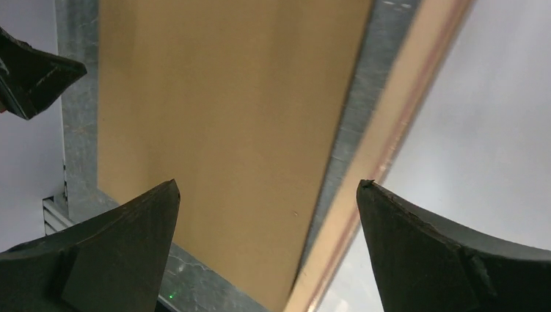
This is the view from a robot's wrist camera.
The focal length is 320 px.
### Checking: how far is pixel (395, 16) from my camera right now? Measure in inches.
Roughly 8 inches.

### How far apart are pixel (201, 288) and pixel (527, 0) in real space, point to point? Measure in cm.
About 37 centimetres.

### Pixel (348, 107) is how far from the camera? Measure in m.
It's about 0.22 metres away.

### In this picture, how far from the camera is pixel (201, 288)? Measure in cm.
Approximately 36 centimetres.

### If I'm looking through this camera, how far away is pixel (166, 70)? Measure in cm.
It's 31 centimetres away.

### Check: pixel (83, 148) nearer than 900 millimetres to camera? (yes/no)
yes

